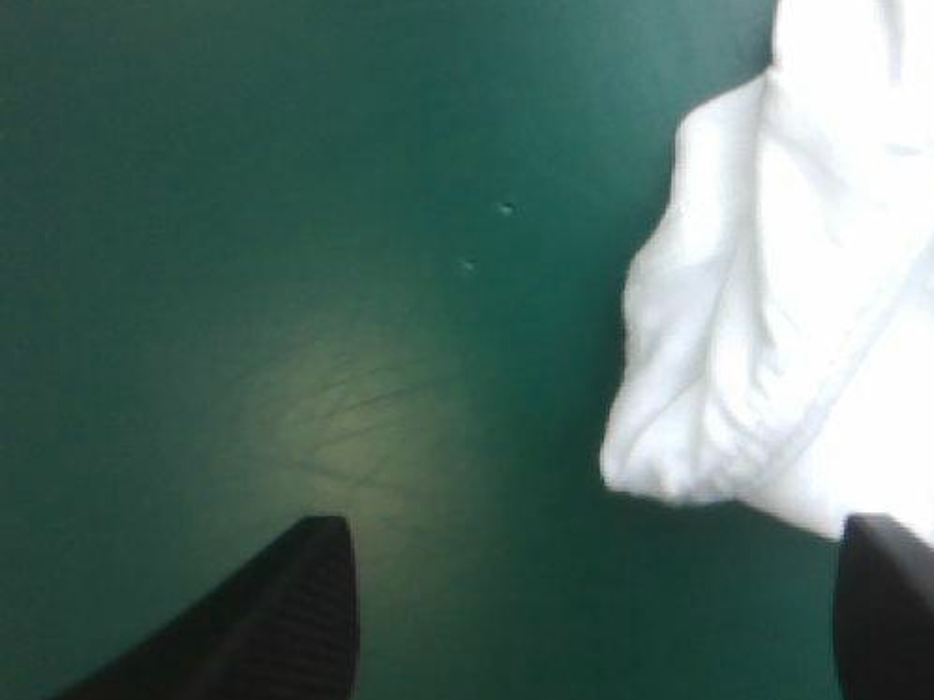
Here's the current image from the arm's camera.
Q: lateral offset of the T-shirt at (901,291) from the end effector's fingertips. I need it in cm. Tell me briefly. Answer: From here, 5.5 centimeters to the right.
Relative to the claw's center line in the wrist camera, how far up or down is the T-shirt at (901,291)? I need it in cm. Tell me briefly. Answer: That's 1.9 centimeters up, gripper frame.
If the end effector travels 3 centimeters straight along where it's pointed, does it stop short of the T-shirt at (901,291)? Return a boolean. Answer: true
